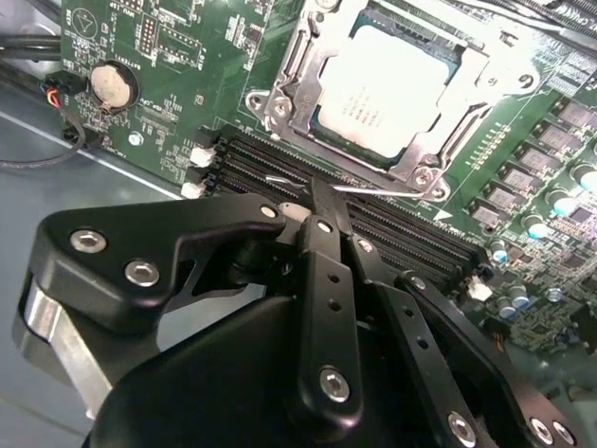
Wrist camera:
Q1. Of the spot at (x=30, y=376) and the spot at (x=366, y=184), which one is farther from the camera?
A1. spot at (x=366, y=184)

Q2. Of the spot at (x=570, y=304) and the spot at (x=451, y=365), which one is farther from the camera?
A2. spot at (x=570, y=304)

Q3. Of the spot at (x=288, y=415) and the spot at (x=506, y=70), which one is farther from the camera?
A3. spot at (x=506, y=70)

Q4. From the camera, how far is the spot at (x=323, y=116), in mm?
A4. 161

